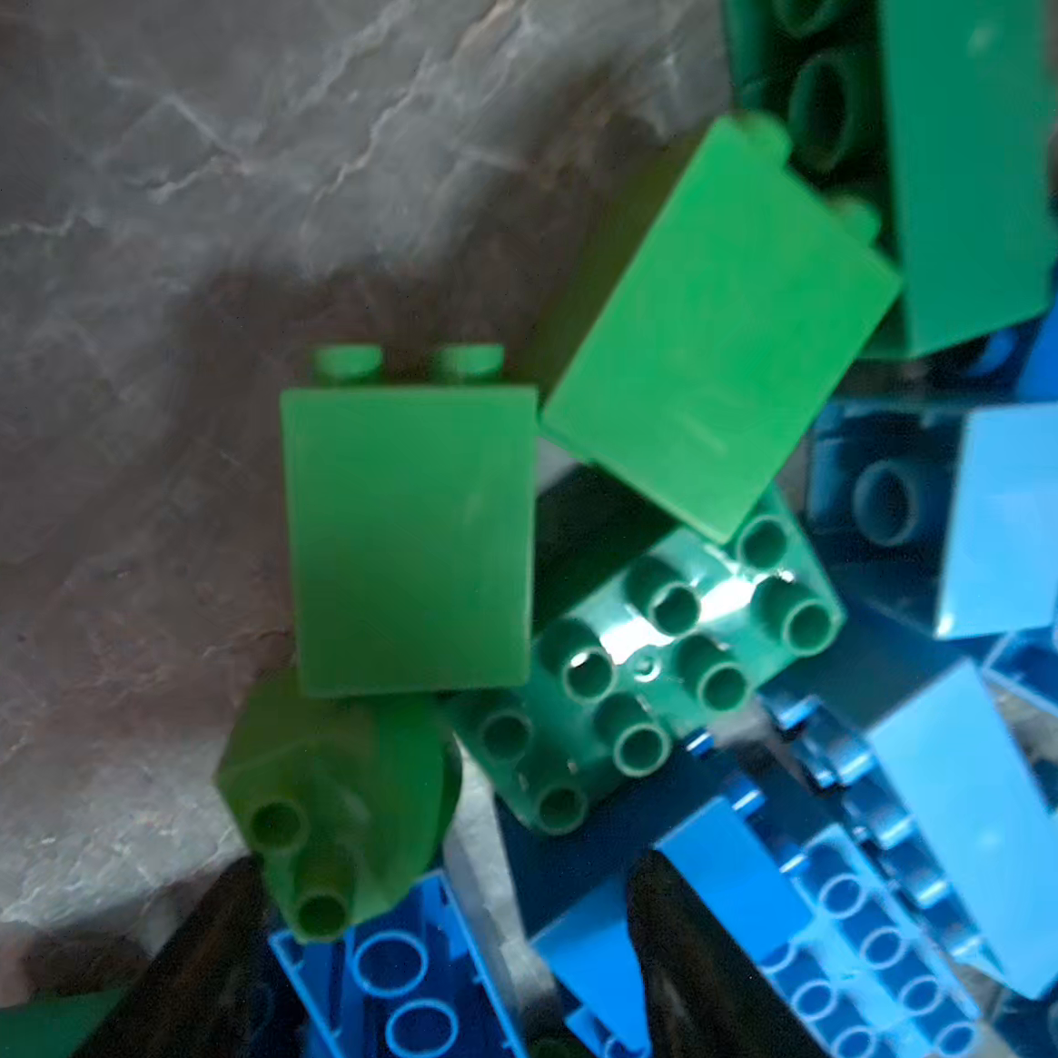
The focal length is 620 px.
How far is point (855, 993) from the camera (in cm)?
12.5
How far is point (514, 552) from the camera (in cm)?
8.3
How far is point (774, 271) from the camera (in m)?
0.076
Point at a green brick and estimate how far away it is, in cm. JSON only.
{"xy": [407, 463], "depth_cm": 8.0}
